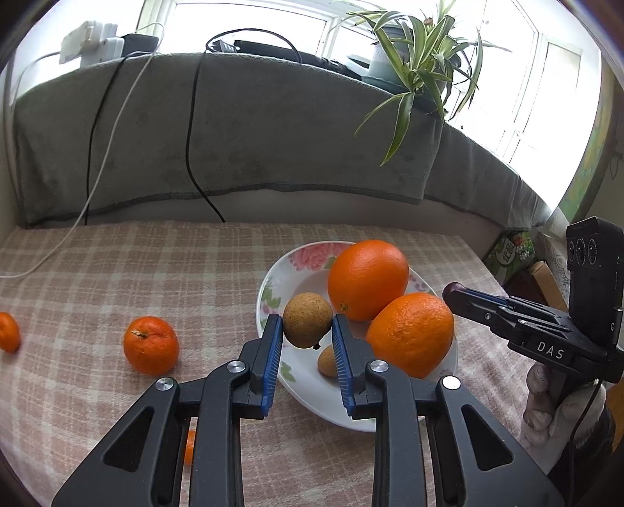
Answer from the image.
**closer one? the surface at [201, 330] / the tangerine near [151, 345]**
the tangerine near [151, 345]

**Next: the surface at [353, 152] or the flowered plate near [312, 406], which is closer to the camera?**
the flowered plate near [312, 406]

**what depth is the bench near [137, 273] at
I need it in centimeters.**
18.6 centimeters

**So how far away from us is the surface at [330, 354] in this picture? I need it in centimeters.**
15.9 centimeters

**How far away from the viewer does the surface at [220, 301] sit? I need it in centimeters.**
19.5 centimeters

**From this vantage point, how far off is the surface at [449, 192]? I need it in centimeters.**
39.5 centimeters

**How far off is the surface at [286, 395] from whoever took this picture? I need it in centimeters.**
15.1 centimeters

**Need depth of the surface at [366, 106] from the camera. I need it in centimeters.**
25.2 centimeters

